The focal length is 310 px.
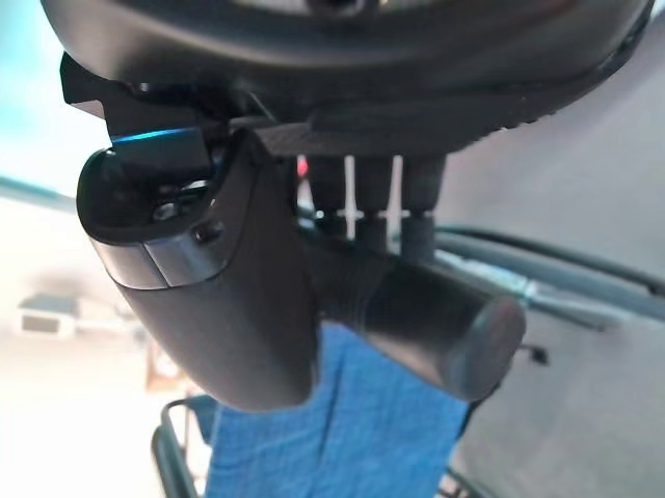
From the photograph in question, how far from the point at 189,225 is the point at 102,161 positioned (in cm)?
2.6

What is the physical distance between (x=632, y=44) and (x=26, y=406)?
2.262 m

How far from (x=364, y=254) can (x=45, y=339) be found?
215.3cm

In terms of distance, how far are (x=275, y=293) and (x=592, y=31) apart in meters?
0.074

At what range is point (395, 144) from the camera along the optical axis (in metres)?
0.082

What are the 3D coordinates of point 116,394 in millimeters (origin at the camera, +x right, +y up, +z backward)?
(-1121, -705, -1634)

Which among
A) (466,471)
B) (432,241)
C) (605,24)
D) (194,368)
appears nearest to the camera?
(605,24)

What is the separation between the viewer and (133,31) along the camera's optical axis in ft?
0.145

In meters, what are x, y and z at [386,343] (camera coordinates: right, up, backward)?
(0.017, -0.026, -0.098)

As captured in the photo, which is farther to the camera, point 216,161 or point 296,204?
point 296,204

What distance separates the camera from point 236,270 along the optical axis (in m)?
0.062

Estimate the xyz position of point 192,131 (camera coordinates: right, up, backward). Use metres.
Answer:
(-0.025, 0.024, -0.057)

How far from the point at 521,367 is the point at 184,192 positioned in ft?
2.948

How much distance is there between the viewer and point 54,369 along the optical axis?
160.1 centimetres

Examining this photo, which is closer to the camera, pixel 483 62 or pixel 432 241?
pixel 483 62

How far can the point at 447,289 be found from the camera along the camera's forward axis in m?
0.093

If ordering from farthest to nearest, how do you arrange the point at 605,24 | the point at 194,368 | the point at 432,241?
the point at 432,241, the point at 194,368, the point at 605,24

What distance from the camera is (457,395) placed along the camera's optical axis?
83 mm

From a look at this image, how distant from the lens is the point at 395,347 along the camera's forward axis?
3.75 inches

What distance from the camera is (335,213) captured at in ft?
0.488

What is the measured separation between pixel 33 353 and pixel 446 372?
2195 millimetres

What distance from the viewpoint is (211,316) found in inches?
2.53

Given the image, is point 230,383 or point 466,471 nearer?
point 230,383
